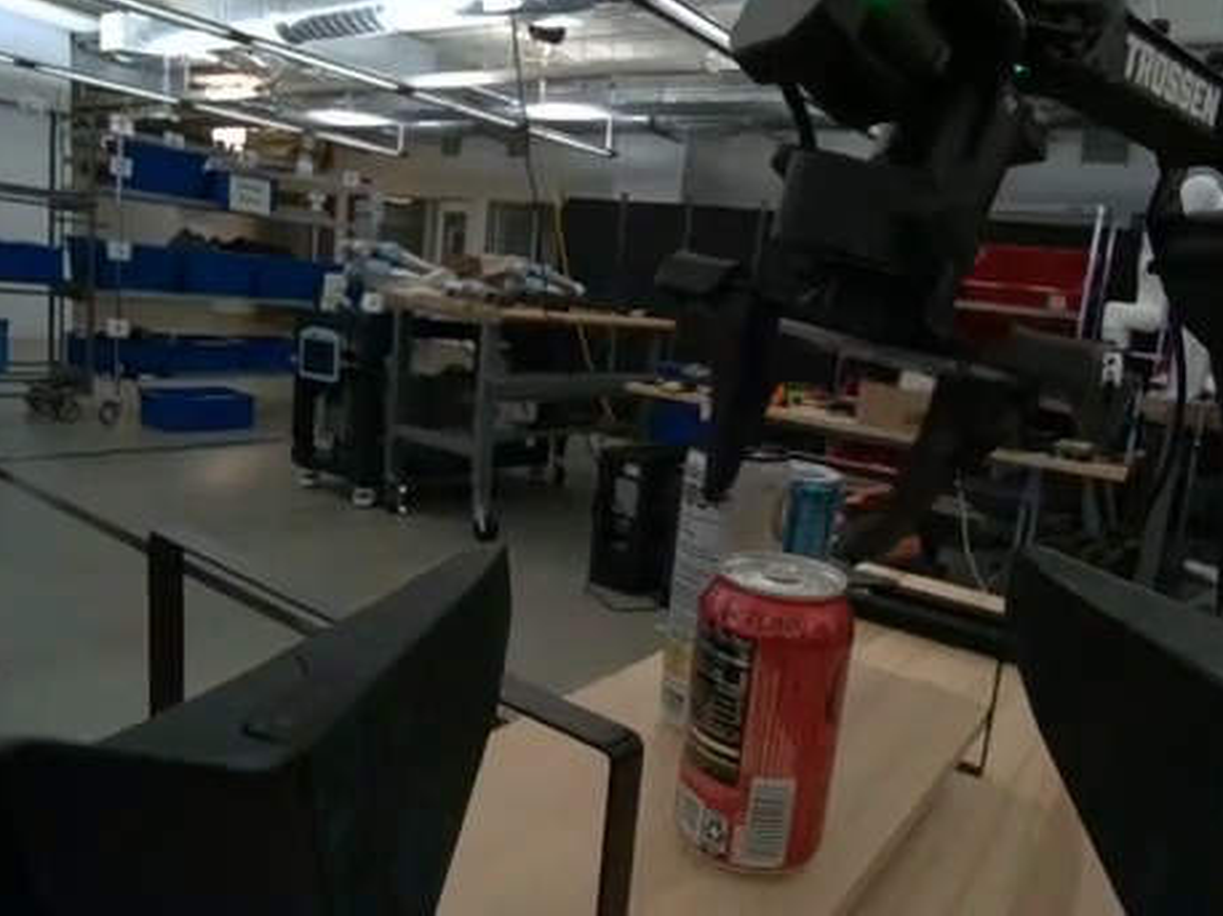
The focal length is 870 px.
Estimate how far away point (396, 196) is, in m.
5.000
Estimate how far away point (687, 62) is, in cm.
480.7
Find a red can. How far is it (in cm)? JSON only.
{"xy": [770, 650], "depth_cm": 33.4}
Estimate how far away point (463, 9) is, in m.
4.493
